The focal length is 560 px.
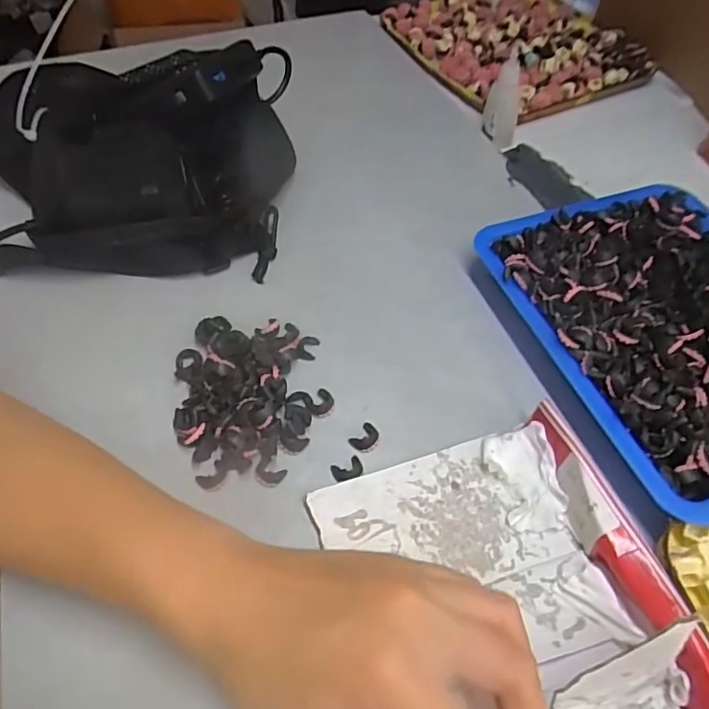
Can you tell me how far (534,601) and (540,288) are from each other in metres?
0.173

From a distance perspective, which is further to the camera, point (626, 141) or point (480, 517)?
point (626, 141)

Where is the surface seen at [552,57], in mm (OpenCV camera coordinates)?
(188, -283, 524)

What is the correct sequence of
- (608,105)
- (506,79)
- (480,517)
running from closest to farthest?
(480,517)
(506,79)
(608,105)

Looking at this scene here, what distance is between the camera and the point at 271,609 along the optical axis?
0.207m

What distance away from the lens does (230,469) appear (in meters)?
0.293

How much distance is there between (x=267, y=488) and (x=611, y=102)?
0.479 metres

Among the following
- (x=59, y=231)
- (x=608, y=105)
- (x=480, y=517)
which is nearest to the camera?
(x=480, y=517)

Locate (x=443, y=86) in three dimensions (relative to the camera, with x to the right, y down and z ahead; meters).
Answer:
(0.087, -0.260, 0.536)

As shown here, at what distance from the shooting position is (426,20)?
0.605m

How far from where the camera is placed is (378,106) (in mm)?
527

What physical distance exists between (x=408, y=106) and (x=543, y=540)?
409mm

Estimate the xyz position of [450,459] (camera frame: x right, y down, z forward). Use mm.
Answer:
(51, 56, 297)

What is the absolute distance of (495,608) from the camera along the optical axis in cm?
20.9

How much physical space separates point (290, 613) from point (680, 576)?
174 millimetres

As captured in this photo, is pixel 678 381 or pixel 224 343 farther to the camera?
pixel 224 343

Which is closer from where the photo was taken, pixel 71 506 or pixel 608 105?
pixel 71 506

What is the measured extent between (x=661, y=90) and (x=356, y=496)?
49.7cm

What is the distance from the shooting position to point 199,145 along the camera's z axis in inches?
16.06

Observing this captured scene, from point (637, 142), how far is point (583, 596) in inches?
15.47

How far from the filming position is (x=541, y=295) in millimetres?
332

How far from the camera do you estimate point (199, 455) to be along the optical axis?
30.0cm

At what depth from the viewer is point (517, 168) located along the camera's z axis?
457 millimetres
